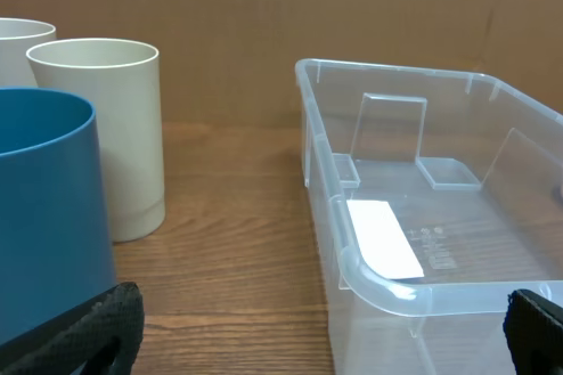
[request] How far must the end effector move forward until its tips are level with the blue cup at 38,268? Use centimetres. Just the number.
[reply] 8.1
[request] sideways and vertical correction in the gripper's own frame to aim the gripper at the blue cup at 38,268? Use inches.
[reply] left by 6.0, down by 2.4
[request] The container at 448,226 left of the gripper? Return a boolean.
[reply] false
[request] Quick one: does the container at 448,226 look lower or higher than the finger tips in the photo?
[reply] higher
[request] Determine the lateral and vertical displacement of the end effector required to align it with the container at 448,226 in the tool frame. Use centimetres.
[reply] right by 13.4, down by 16.3
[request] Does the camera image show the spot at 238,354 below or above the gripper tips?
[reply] below
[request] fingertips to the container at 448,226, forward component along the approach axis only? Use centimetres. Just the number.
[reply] 27.0
